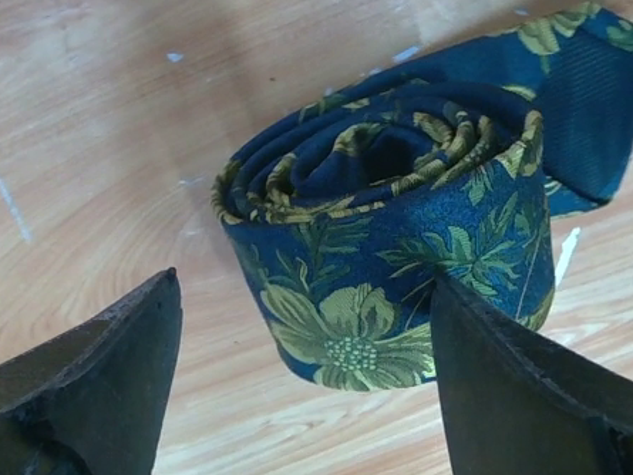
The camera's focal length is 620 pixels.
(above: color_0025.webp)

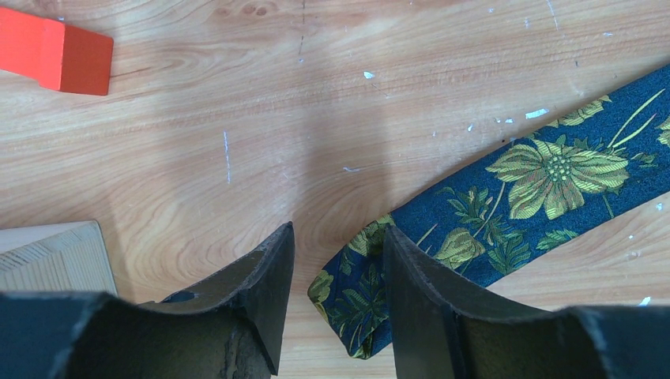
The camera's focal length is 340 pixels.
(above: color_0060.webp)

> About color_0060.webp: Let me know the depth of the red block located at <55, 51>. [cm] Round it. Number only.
13
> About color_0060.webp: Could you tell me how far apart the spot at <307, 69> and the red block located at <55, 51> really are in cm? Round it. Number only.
9
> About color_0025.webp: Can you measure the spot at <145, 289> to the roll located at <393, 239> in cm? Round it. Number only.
5
